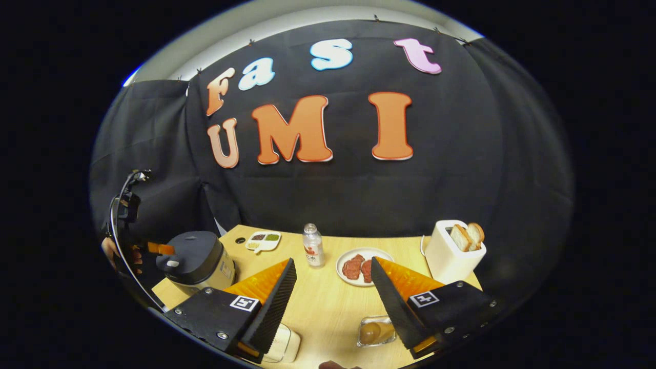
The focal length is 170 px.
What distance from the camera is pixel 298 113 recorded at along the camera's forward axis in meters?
0.607

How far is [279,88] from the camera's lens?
1.901ft

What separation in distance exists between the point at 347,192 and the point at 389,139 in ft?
0.991

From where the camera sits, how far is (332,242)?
0.685m

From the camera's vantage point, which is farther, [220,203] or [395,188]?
[220,203]

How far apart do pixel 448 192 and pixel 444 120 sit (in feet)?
1.126

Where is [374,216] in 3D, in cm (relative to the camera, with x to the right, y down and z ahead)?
(19.9, 14.4, 69.4)

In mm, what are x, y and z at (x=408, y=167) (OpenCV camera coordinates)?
(309, -91, 590)

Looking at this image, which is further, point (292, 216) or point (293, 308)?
point (292, 216)

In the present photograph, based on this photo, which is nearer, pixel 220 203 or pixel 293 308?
pixel 293 308

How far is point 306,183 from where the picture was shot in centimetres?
71.8

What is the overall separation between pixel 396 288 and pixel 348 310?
15.13 inches

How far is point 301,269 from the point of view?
0.518 m

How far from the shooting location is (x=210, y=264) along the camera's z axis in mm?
302

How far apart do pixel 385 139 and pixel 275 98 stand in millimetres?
512

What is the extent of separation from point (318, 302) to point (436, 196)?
0.633 meters

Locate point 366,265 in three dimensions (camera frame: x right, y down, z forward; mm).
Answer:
(124, 300, 490)

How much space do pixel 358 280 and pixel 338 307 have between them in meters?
0.127

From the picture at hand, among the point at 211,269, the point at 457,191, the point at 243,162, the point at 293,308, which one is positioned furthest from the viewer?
the point at 243,162

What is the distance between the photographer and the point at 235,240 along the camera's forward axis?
2.351 feet

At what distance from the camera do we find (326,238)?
2.374 feet

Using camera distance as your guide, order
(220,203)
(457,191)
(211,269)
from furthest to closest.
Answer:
(220,203) > (457,191) > (211,269)

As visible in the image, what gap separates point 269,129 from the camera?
657mm
